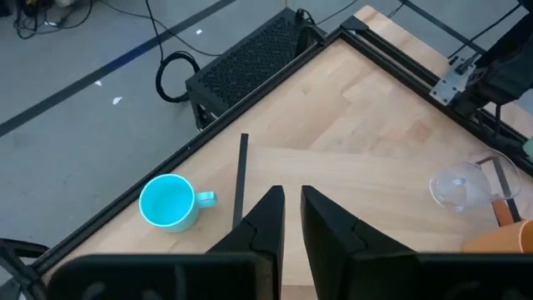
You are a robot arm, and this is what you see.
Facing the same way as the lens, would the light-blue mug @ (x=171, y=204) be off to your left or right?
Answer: left
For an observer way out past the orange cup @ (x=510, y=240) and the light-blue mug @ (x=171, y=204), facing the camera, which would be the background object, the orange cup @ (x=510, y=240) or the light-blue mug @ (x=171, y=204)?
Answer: the orange cup
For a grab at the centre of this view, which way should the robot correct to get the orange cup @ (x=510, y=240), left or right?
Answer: right
